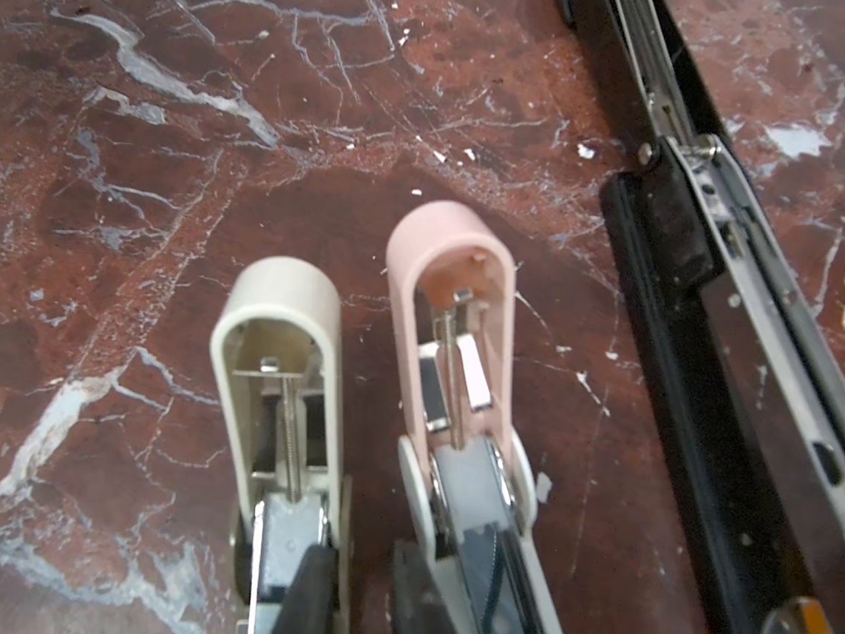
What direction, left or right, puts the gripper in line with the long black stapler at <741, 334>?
Right!
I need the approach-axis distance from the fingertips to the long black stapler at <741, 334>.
4.5 cm more.
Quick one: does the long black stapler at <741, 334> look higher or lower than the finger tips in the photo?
The long black stapler at <741, 334> is higher in the photo.
